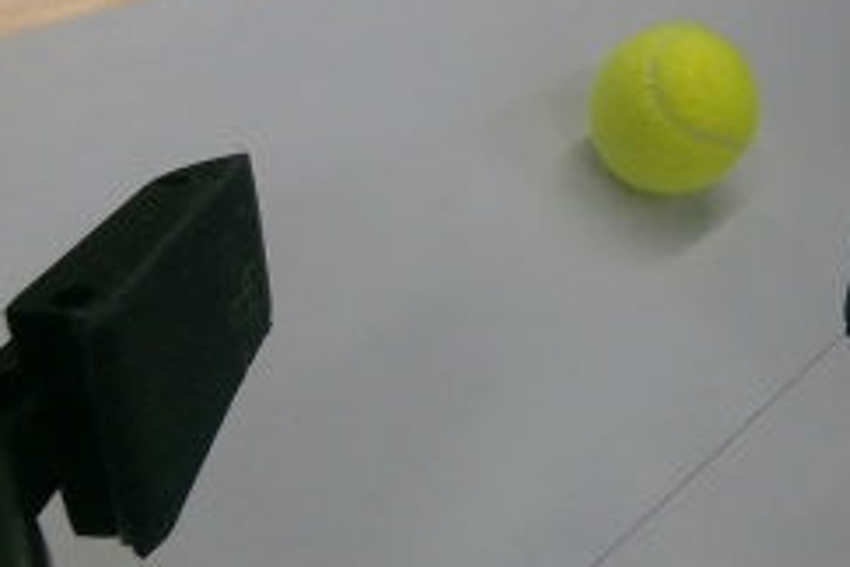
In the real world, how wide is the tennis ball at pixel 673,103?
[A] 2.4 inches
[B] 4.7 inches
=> [A] 2.4 inches
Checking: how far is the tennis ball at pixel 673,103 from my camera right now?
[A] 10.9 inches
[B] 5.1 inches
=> [A] 10.9 inches
